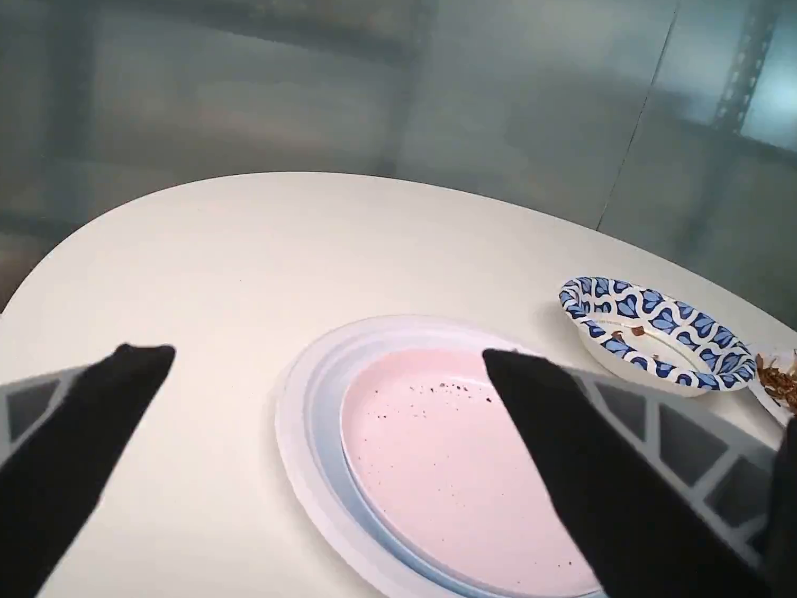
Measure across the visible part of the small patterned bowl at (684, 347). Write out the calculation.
Physical size ≈ 17.0 cm
Edge pixels: (561, 304), (754, 377)
Size in pixels = √((754 − 561)² + (377 − 304)²) = 206 px
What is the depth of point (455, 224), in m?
0.720
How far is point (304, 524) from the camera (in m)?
0.243
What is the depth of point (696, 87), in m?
0.943
